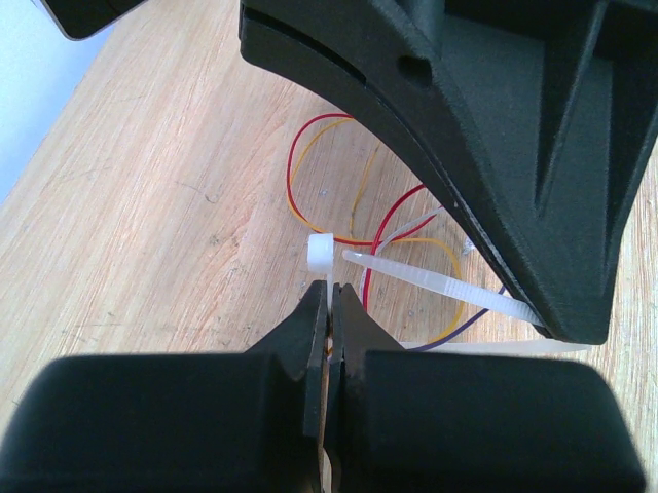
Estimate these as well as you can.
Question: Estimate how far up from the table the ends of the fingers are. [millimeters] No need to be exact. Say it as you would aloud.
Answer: Eighty-three millimetres.

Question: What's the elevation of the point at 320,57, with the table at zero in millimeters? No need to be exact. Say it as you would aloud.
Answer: One hundred fifty-one millimetres.

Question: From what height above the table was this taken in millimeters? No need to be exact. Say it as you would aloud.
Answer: Two hundred ten millimetres.

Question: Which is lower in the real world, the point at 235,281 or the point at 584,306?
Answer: The point at 235,281.

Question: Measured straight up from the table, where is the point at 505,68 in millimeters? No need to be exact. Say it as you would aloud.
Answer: One hundred thirty-eight millimetres.

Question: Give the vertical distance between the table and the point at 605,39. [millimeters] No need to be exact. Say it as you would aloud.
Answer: One hundred thirty-one millimetres.

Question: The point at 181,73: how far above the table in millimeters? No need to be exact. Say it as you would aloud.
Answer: Zero millimetres.

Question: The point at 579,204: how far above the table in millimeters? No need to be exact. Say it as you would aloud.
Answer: One hundred twelve millimetres.

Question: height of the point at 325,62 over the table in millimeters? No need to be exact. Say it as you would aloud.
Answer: One hundred fifty millimetres.

